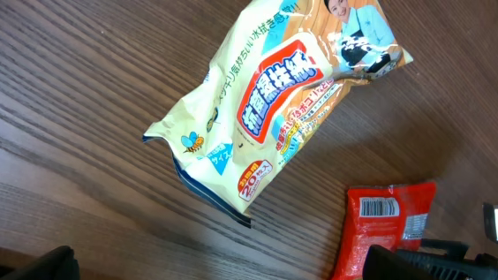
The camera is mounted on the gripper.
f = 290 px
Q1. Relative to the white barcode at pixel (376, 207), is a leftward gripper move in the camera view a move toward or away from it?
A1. Away from

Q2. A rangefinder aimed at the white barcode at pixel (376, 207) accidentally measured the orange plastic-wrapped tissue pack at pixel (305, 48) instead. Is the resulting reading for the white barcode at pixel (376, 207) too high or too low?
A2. Too low

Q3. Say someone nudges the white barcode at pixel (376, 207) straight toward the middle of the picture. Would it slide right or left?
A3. Left

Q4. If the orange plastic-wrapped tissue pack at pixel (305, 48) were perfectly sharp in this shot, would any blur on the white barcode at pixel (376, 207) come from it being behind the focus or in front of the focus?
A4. Behind the focus

